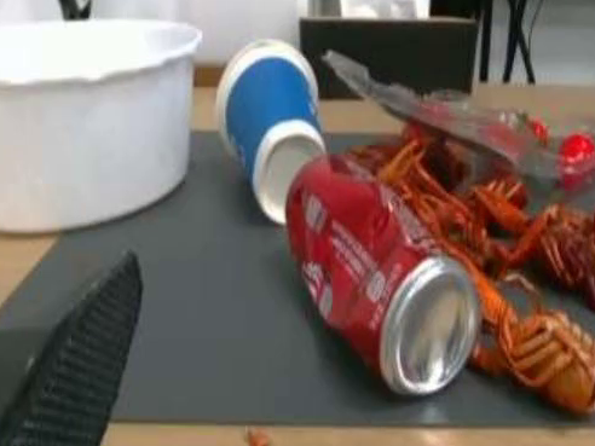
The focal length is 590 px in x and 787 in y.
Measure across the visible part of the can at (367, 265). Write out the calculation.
Physical size ≈ 14.1 cm
Edges: (292, 184), (462, 367)
Size in pixels = sqrt((462 - 292)^2 + (367 - 184)^2) = 250 px
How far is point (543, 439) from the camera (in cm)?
26.2
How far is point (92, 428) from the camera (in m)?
0.097
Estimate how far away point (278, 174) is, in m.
0.432
